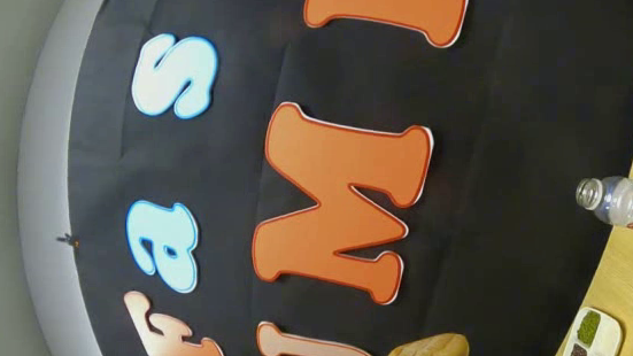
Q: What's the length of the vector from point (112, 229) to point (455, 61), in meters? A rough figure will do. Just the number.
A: 0.93
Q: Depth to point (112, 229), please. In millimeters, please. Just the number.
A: 887
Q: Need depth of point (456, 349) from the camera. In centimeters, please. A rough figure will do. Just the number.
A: 10
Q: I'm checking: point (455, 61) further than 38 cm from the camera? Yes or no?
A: Yes.
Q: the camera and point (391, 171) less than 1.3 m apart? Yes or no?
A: Yes.
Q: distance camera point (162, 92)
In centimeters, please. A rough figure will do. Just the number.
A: 77
